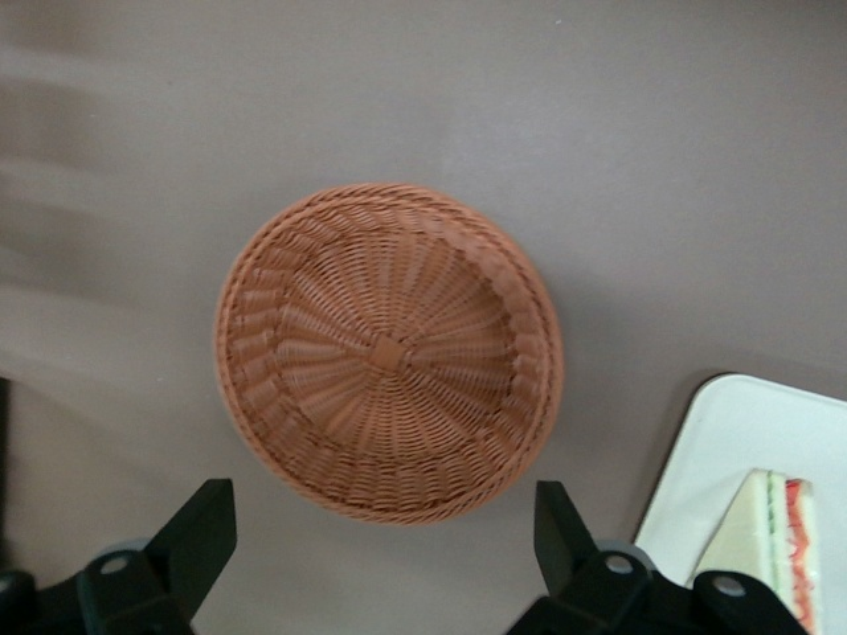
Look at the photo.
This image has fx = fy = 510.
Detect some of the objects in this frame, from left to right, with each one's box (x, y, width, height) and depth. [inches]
1. brown wicker basket: [216, 184, 348, 340]; 17.9 in
2. white tray: [635, 374, 212, 261]; 17.4 in
3. sandwich: [692, 470, 130, 165]; 16.5 in

